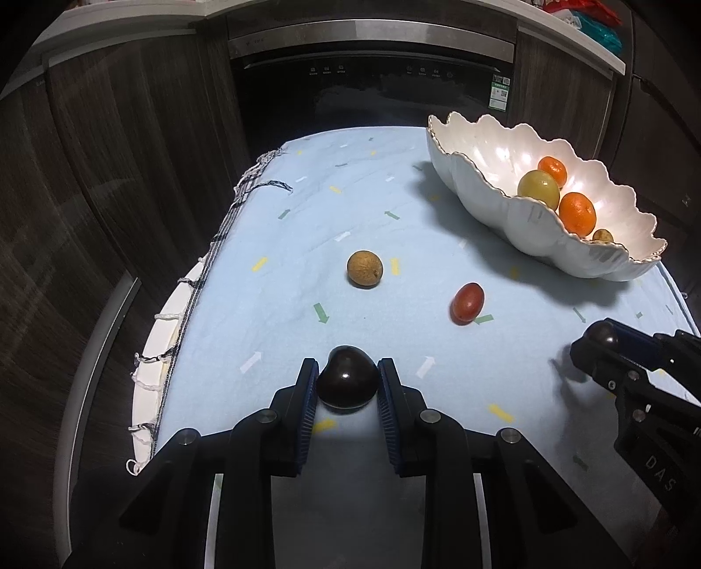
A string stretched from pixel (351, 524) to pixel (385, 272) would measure 151 mm.
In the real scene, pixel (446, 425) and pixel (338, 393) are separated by 50 mm, point to point.
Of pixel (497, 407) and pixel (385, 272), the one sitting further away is pixel (385, 272).
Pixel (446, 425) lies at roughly 71 mm from the camera.
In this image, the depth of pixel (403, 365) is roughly 138 mm.
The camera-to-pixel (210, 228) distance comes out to 477 mm.
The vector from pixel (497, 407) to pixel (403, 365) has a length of 57 mm.
